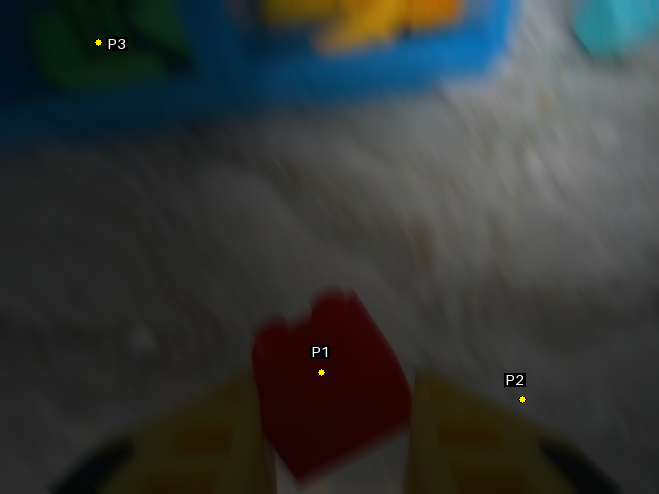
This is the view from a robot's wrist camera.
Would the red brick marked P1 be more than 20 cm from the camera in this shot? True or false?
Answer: false
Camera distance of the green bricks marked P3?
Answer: 25.6 cm
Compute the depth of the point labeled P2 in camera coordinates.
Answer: 25.5 cm
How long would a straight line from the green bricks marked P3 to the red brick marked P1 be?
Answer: 27.7 cm
